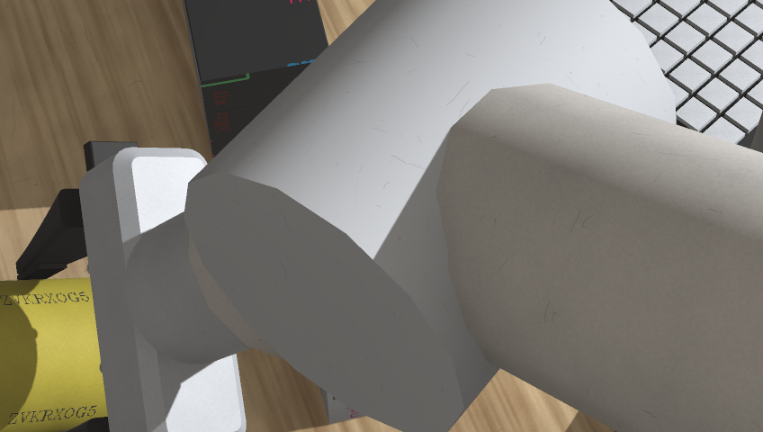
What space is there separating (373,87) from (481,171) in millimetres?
36

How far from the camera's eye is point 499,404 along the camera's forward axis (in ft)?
2.40

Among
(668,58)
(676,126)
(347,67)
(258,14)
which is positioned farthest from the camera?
(668,58)

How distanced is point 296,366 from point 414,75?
95mm

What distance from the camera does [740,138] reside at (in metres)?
0.80

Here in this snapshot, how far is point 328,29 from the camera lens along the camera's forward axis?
867 millimetres

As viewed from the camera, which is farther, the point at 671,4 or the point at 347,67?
the point at 671,4

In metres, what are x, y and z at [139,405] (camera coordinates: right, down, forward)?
(-0.076, 0.060, 0.480)

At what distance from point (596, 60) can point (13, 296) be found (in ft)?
0.90

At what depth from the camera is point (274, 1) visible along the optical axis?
0.75 metres

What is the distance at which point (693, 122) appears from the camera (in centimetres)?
80.6

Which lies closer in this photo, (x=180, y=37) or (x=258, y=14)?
(x=258, y=14)

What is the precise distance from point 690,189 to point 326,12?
59.0cm

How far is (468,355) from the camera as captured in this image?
347 mm

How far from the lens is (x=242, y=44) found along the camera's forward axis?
2.415ft

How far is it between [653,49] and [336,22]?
0.18m

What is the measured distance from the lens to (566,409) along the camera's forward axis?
0.73 meters

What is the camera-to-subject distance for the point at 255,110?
75.1 centimetres

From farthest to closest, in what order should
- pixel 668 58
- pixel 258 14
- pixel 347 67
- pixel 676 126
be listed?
pixel 668 58, pixel 258 14, pixel 347 67, pixel 676 126

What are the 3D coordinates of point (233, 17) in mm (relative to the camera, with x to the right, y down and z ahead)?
(-73, -97, 746)

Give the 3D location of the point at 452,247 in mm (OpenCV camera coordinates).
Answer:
(16, 7, 338)

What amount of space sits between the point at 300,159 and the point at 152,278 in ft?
0.44

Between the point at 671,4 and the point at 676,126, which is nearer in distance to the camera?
the point at 676,126
